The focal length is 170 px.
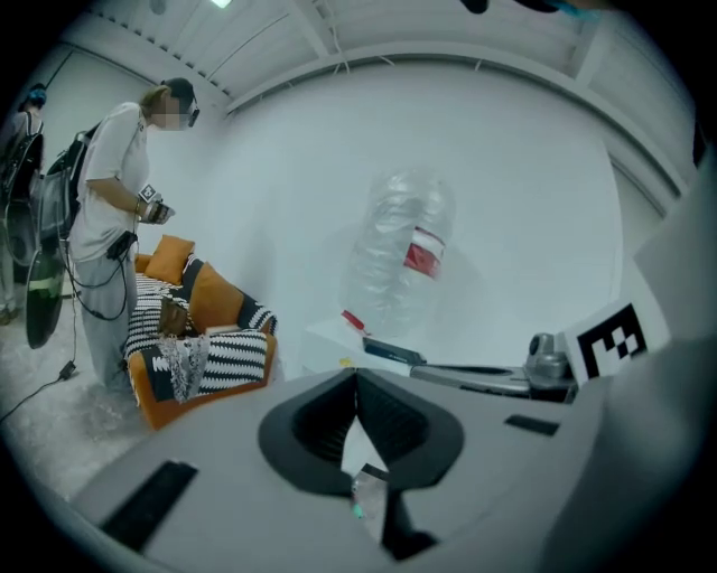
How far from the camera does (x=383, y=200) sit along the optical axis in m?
0.41

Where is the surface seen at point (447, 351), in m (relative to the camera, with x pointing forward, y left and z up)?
(0.579, -0.343, -0.254)

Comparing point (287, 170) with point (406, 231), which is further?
point (287, 170)

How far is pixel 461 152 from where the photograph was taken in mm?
591

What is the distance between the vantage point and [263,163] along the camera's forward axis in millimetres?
1031

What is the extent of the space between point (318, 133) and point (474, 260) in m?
1.19

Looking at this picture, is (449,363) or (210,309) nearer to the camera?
(449,363)

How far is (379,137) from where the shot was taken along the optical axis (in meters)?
0.73

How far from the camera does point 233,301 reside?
790mm

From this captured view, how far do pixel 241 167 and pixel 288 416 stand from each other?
6.085 feet

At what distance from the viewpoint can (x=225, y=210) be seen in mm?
1147

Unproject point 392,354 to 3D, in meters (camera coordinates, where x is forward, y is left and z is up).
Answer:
(0.381, -0.083, -0.163)

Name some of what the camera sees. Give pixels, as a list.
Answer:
- striped armchair (197,335)

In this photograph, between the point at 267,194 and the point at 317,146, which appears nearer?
the point at 317,146

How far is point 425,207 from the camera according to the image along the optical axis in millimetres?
376

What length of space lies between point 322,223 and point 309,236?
93 mm

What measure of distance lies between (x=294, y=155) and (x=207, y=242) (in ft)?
3.60

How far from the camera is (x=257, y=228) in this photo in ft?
3.21
